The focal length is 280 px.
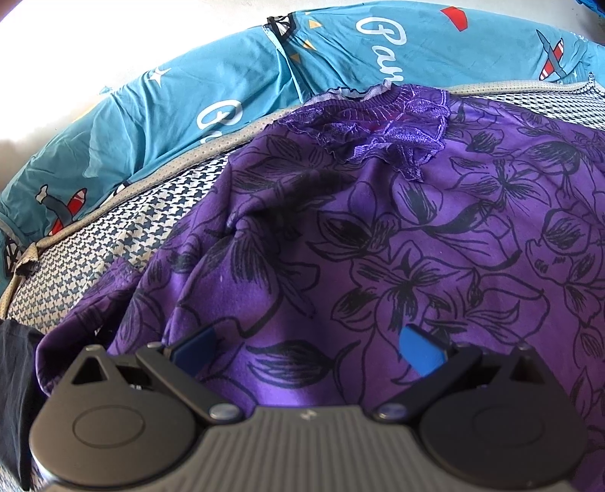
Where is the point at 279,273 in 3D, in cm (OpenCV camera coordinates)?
(-1.4, 1.7, 17.6)

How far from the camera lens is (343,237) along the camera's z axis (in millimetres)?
220

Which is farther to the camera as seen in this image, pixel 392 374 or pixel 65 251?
pixel 65 251

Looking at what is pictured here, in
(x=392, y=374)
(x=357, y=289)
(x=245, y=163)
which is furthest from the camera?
(x=245, y=163)

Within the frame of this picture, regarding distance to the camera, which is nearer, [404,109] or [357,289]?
[357,289]

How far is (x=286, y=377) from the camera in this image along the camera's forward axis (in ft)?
0.432

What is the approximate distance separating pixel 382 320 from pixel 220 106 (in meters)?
0.385

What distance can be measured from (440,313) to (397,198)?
0.370ft

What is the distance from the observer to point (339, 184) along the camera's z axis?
24.0 centimetres

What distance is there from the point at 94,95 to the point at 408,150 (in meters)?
0.571

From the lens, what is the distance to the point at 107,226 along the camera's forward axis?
0.359 metres

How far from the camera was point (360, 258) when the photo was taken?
0.208 m

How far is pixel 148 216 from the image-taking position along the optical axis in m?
0.330

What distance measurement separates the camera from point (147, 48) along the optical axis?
366 millimetres

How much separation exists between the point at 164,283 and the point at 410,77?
467mm

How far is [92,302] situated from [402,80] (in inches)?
20.22

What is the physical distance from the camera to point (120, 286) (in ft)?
0.677

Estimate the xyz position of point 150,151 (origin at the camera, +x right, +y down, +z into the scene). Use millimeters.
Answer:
(-250, -157, 401)

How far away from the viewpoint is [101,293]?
0.732 feet

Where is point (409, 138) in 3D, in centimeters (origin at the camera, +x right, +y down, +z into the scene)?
(11.5, -11.7, 27.7)

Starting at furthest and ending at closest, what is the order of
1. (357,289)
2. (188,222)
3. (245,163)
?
(245,163)
(188,222)
(357,289)

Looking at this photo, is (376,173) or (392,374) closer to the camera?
(392,374)

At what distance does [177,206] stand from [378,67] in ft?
1.218
